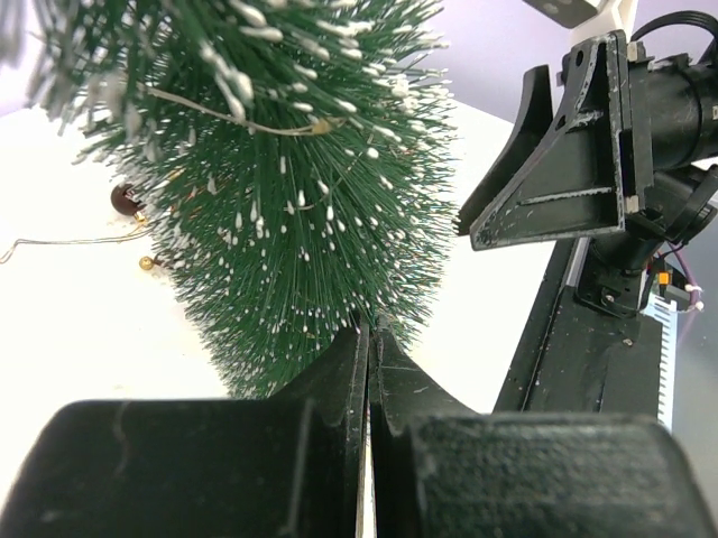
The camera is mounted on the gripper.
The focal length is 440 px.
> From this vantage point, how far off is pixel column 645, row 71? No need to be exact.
23 cm.
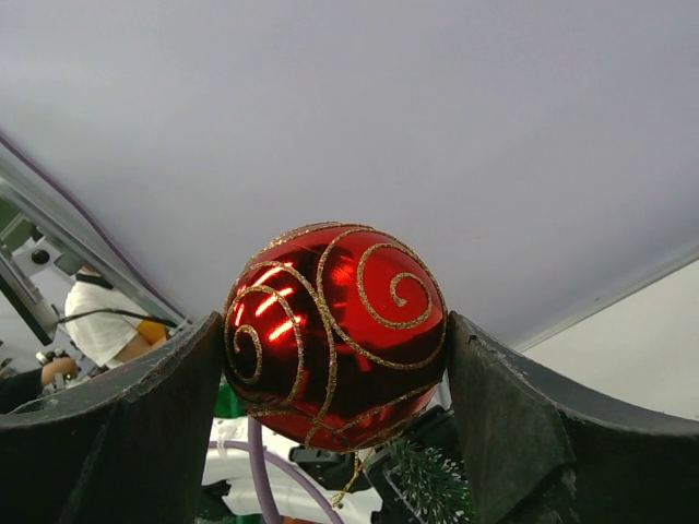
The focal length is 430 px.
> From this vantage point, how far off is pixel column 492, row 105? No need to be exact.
55 cm.
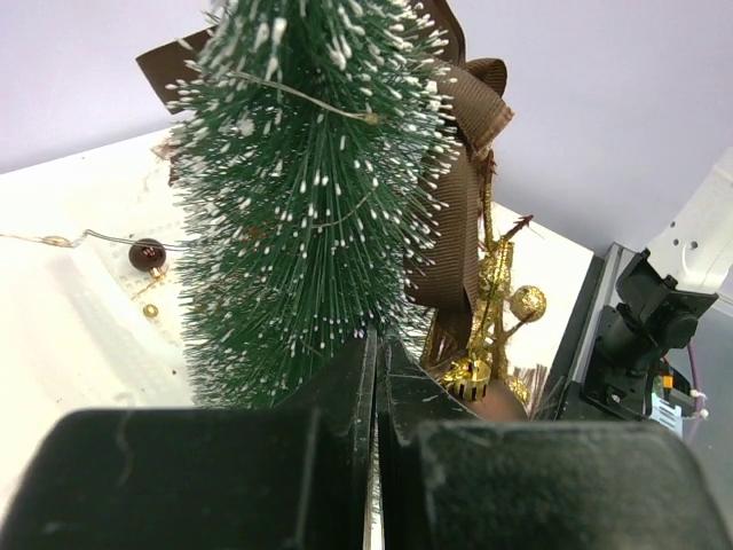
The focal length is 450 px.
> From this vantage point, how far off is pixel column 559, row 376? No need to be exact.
53 cm.
